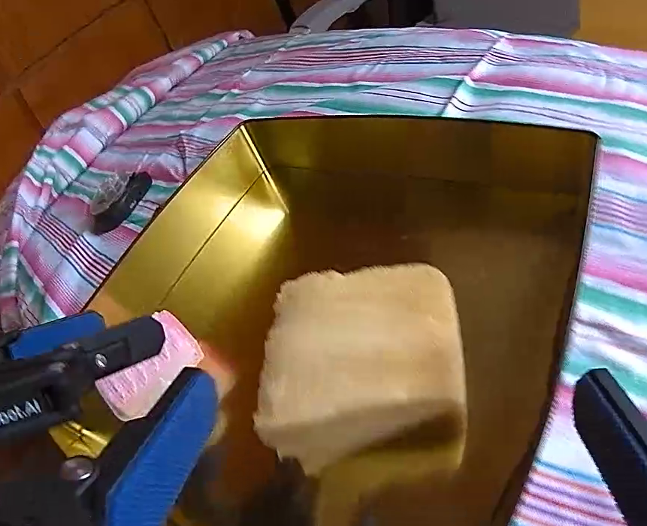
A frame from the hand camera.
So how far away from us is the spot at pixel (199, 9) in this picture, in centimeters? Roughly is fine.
Roughly 104 cm
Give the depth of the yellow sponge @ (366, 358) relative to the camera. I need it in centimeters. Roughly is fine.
Roughly 16 cm
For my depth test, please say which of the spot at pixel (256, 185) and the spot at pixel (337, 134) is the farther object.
The spot at pixel (256, 185)
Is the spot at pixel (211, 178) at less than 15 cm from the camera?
No
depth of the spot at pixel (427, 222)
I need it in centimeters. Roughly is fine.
Roughly 28 cm
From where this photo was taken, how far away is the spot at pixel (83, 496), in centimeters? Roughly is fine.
Roughly 7 cm
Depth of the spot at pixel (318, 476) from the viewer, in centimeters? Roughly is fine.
Roughly 21 cm
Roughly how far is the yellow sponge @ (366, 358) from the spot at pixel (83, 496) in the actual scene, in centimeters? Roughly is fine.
Roughly 11 cm
